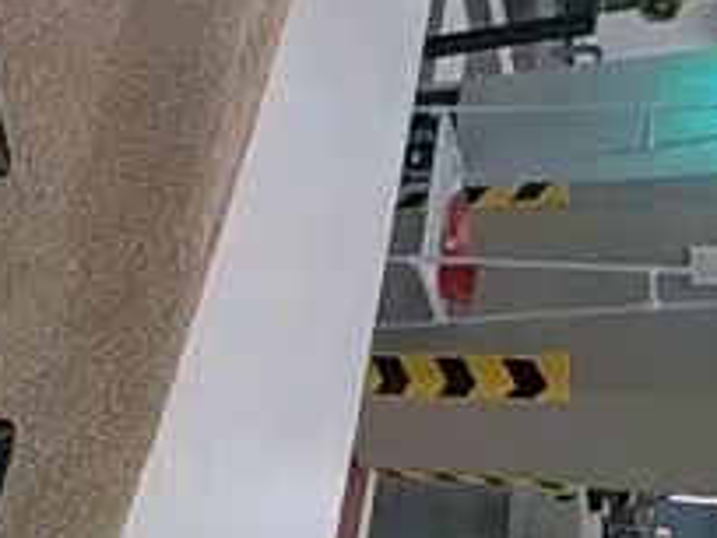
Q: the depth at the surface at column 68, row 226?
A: 0.219 m
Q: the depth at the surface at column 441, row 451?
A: 2.580 m
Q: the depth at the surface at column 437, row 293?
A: 2.073 m
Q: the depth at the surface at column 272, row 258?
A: 0.363 m
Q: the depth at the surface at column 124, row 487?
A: 0.232 m
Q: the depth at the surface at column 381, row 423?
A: 2.475 m
